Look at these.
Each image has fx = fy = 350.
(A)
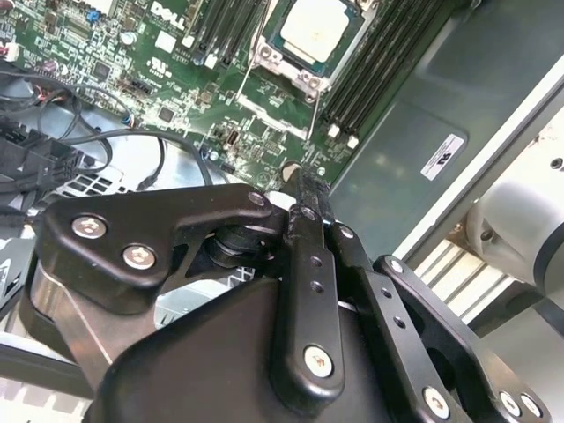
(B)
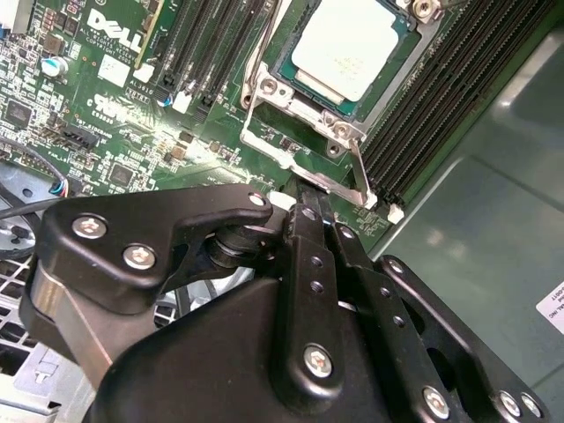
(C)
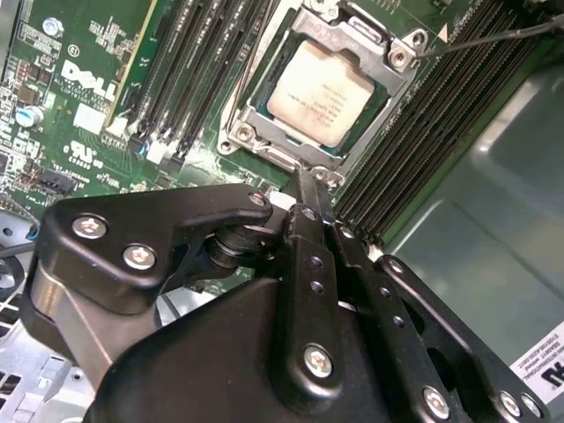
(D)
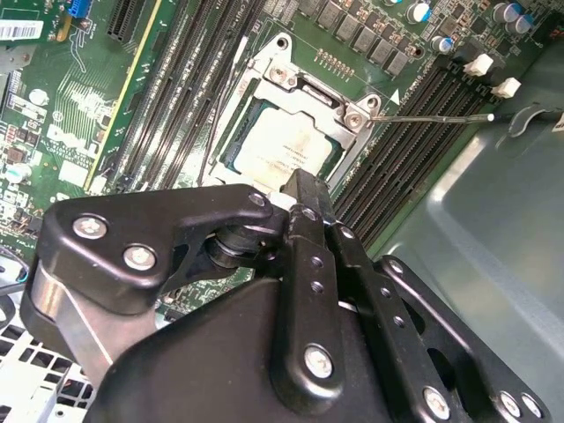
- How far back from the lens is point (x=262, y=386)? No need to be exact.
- 61 mm.
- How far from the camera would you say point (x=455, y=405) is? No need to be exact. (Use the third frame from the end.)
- 68 mm.
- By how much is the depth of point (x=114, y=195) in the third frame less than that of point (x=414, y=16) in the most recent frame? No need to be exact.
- 81 mm.
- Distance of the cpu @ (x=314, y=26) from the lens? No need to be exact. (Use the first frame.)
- 271 mm.
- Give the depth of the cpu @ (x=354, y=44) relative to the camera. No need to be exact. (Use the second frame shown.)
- 173 mm.
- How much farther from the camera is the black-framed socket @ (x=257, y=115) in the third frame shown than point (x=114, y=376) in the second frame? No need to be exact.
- 123 mm.
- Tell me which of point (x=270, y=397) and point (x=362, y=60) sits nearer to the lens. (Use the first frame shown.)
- Point (x=270, y=397).
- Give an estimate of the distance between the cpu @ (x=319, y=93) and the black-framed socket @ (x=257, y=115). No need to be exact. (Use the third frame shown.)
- 33 mm.
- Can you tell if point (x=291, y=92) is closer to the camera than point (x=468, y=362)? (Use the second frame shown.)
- Nope.
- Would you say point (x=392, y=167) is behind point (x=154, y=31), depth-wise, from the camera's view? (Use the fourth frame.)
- Yep.
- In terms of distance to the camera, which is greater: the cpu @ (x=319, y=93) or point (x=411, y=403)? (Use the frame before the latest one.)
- The cpu @ (x=319, y=93).
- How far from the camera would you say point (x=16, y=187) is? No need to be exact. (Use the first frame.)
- 232 mm.
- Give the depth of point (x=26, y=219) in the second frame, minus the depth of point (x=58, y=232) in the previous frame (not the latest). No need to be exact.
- 134 mm.
